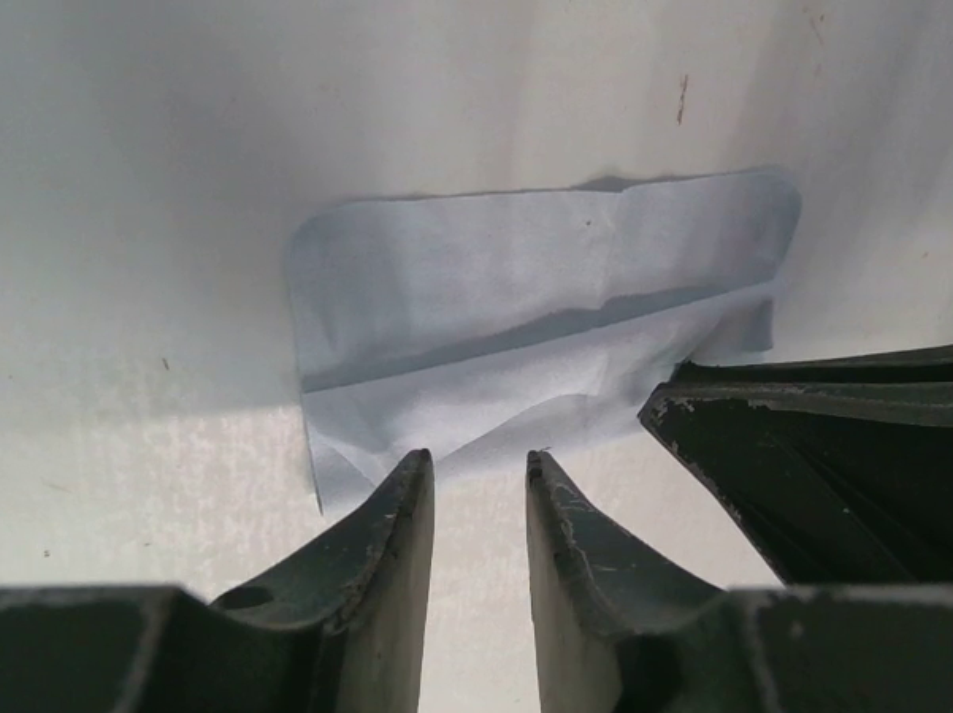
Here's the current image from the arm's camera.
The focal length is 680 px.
How far would the fingers have to move in a straight line to touch the cloth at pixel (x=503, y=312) in cm? A rough figure will do.
Answer: 4
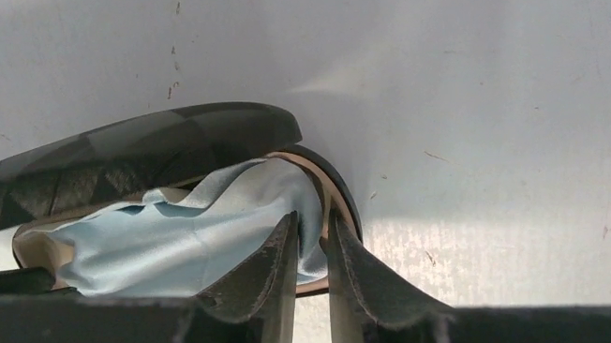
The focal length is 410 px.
How far would the fingers have to move in a straight line to touch the light blue cloth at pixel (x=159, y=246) in cm? A rough figure will do.
Answer: 7
